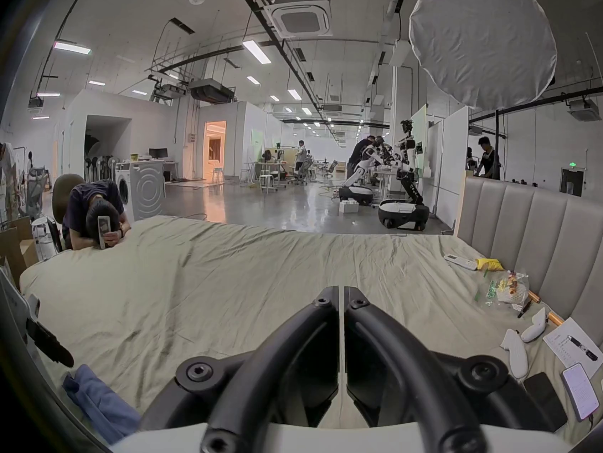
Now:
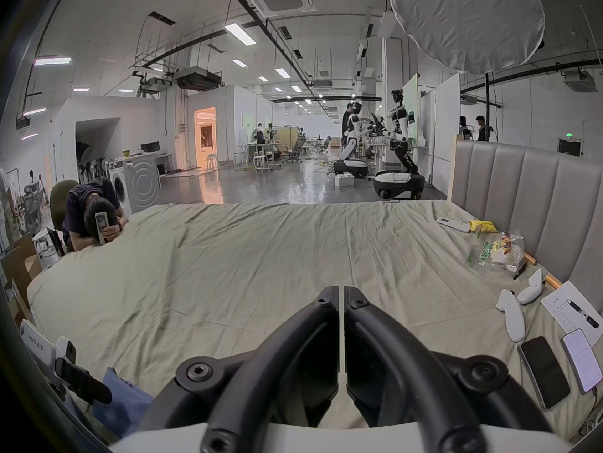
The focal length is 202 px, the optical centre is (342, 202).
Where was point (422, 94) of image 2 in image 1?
[431, 124]
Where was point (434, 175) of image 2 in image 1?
[438, 205]
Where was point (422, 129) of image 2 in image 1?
[428, 159]
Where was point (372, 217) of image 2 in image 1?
[380, 251]
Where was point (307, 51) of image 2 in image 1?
[319, 74]
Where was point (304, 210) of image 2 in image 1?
[312, 239]
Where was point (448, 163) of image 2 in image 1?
[454, 196]
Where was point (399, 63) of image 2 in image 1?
[408, 91]
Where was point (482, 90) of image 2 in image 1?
[489, 121]
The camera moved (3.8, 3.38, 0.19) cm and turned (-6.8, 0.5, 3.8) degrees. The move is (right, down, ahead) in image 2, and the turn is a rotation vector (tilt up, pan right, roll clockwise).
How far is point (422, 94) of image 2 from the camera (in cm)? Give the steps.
In image 1: (431, 124)
Lens distortion: too large to triangulate
Estimated depth ~ 368.0 cm
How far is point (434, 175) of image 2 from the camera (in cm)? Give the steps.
In image 1: (438, 205)
Lens distortion: too large to triangulate
Estimated depth ~ 328.4 cm
